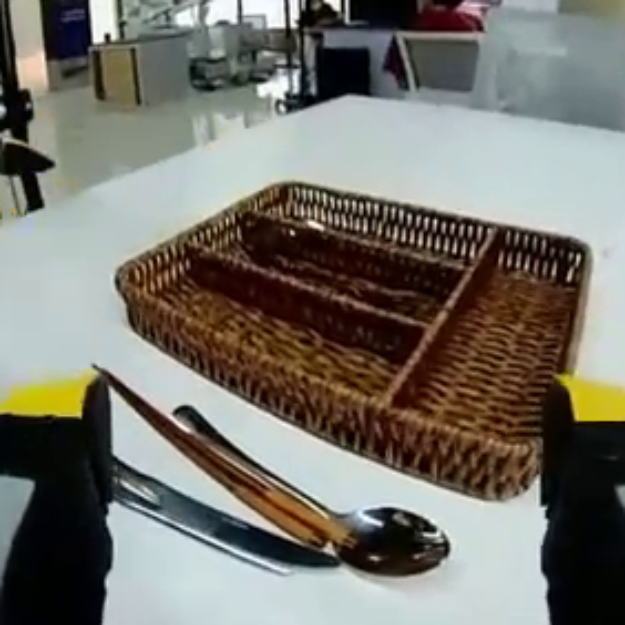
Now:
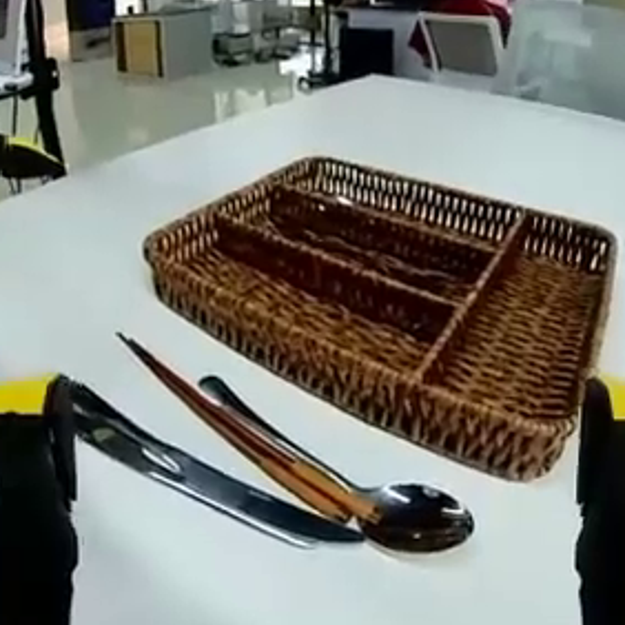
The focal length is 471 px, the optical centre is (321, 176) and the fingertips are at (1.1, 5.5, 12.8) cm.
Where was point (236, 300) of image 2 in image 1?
[205, 329]
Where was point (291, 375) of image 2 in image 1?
[264, 402]
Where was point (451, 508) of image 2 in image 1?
[425, 531]
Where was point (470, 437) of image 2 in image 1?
[444, 459]
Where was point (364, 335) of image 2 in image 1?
[336, 360]
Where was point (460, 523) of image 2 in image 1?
[436, 546]
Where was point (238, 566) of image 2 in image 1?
[217, 592]
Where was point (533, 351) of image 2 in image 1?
[508, 368]
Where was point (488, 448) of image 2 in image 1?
[463, 469]
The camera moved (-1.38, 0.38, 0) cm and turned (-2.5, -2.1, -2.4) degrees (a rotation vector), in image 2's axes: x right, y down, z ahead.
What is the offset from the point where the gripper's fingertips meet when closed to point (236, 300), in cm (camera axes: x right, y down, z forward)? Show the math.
Same point in image 1: (205, 329)
Lens distortion: too large to triangulate
Depth ≈ 30.7 cm
Right of the camera ≈ -5.8 cm
Down from the camera ≈ 8.4 cm
Offset = (right, down, depth) − fingertips = (-5.8, 8.4, 30.7) − (1.1, 5.5, 12.8) = (-6.9, 2.9, 17.9) cm
Would the fingertips close on that exact spot? no
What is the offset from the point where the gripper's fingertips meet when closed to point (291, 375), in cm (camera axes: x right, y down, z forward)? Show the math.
Same point in image 1: (264, 402)
Lens distortion: too large to triangulate
Depth ≈ 30.0 cm
Right of the camera ≈ -2.1 cm
Down from the camera ≈ 13.6 cm
Offset = (right, down, depth) − fingertips = (-2.1, 13.6, 30.0) − (1.1, 5.5, 12.8) = (-3.2, 8.1, 17.2) cm
Would the fingertips close on that exact spot? no
